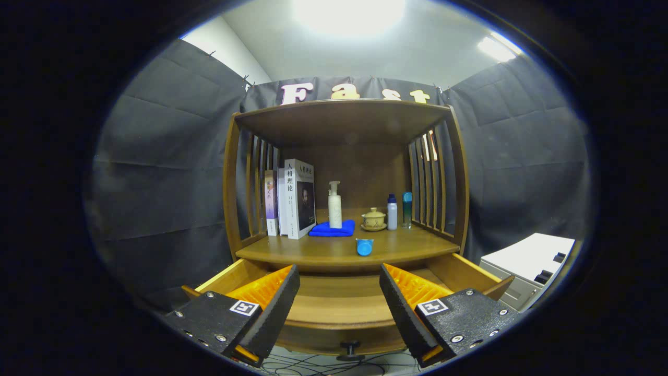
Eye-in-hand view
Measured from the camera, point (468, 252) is 96.5 cm away.
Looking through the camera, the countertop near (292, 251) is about 37.8 cm away.
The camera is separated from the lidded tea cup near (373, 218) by 54.3 cm.
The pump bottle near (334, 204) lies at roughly 57.5 cm from the camera.
